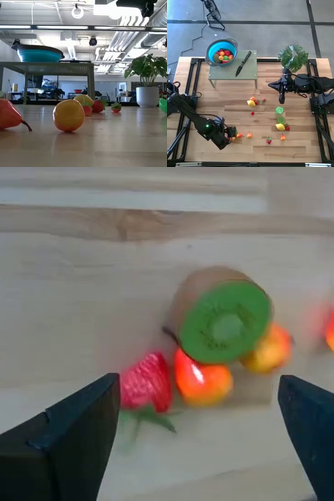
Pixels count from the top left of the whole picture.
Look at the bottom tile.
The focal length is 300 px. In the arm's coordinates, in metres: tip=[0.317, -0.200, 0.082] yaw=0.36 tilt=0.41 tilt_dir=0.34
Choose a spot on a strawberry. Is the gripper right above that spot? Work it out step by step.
Strawberry: pixel (146, 382)
Going straight down, the gripper lands at: (141, 332)
Offset right in the picture ≈ -0.006 m
Offset up in the picture ≈ -0.018 m
Picture right, in the arm's axes = (cos(yaw), sin(yaw)) = (cos(0.36), sin(0.36)) = (0.936, 0.352)
Picture up, in the arm's axes = (-sin(yaw), cos(yaw)) = (-0.352, 0.936)
Move = offset right * picture right + offset up * picture up = -0.006 * (0.936, 0.352) + (-0.018) * (-0.352, 0.936) = (0.001, -0.019) m
New position = tip + move = (0.317, -0.200) + (0.001, -0.019) = (0.318, -0.219) m
Distance to move = sqrt(0.001^2 + (-0.019)^2) = 0.019 m
Lined up (within 0.02 m)? 0.019 < 0.02, so yes
